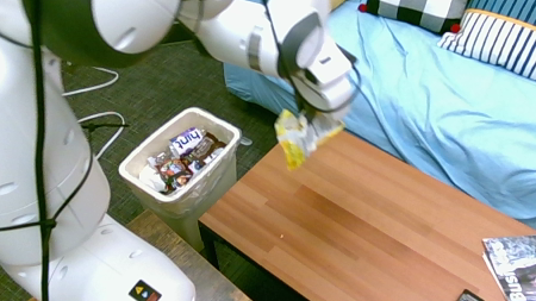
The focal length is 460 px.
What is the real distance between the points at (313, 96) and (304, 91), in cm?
2.8
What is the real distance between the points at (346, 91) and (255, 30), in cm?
20.7
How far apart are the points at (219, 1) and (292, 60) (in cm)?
21.2
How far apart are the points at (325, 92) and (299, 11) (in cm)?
15.4
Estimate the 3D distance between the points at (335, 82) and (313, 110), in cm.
14.3
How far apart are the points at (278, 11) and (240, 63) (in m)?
0.10
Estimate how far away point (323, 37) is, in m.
0.74
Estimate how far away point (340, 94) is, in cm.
76.3
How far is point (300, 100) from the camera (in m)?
0.88
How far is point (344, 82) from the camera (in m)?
0.76
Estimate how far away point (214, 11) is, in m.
0.46
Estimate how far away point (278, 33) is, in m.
0.63
